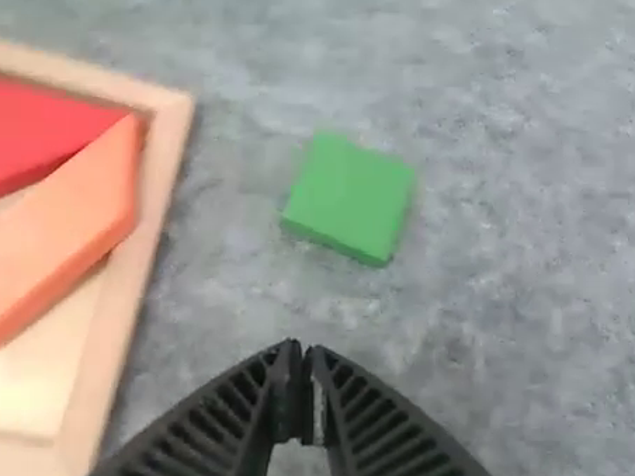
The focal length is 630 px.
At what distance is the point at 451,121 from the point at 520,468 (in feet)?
0.413

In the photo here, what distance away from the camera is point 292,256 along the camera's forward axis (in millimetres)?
199

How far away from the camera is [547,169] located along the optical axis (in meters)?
0.241

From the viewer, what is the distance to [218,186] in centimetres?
20.3

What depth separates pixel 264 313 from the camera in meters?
0.189

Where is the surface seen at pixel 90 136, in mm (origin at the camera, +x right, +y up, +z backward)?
(-67, 30, -192)

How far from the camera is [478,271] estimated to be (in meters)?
0.213

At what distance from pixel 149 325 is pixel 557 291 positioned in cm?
13.6

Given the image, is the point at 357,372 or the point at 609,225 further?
the point at 609,225

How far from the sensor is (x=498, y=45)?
0.871 feet

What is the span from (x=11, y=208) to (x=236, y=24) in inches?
4.07

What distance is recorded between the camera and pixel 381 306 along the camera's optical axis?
0.198m

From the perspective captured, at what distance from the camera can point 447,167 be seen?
229 millimetres

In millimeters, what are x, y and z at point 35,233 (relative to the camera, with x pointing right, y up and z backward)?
(-75, 1, -174)

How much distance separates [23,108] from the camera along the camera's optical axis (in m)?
0.191

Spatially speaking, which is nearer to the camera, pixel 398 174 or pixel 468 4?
pixel 398 174

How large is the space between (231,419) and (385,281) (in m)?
0.107

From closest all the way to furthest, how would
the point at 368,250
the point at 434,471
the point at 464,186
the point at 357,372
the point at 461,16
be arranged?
the point at 434,471 < the point at 357,372 < the point at 368,250 < the point at 464,186 < the point at 461,16

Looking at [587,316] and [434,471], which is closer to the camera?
[434,471]

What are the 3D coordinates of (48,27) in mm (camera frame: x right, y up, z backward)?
(-87, 69, -214)

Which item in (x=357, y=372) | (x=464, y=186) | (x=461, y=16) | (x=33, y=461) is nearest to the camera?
(x=357, y=372)

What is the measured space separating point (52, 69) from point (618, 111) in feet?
0.720
